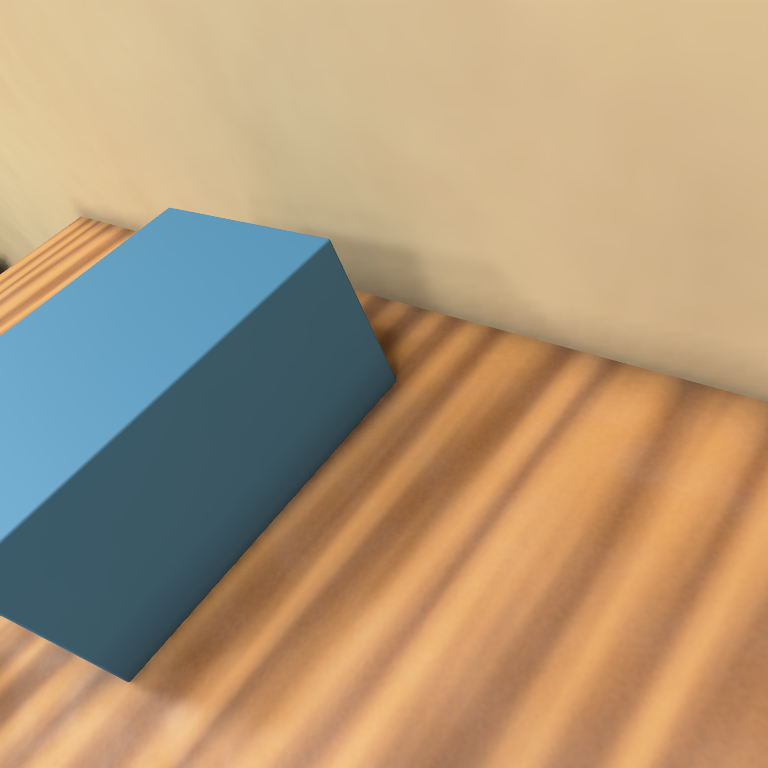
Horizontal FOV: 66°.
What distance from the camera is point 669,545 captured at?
319mm

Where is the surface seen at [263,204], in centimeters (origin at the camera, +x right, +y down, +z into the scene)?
(-12.0, -17.8, 58.5)

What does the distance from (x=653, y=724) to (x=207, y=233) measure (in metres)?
0.421

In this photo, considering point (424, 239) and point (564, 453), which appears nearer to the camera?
point (564, 453)

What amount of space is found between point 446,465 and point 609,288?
157mm

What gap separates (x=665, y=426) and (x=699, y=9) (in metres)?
0.226

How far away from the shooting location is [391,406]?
0.463m

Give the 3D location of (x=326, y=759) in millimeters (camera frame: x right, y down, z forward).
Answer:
(-30, 194, 305)

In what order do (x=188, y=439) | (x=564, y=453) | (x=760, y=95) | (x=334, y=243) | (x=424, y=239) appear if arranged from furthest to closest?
(x=334, y=243) → (x=424, y=239) → (x=564, y=453) → (x=188, y=439) → (x=760, y=95)

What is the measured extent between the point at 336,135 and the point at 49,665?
42.6cm

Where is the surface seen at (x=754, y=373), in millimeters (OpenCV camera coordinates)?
(219, -6, 348)

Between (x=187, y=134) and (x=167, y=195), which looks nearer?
(x=187, y=134)

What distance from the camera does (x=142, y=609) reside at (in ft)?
1.195

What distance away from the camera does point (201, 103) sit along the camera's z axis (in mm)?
525

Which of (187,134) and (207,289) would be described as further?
(187,134)

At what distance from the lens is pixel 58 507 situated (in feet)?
1.010

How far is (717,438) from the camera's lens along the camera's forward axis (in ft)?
1.154

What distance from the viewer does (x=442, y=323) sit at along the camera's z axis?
1.673 ft

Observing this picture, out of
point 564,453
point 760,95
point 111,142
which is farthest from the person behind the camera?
point 111,142

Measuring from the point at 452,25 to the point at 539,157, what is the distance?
8.4cm

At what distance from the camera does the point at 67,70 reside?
0.653 metres

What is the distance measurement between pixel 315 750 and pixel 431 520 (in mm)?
143

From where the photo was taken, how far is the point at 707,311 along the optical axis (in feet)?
1.108
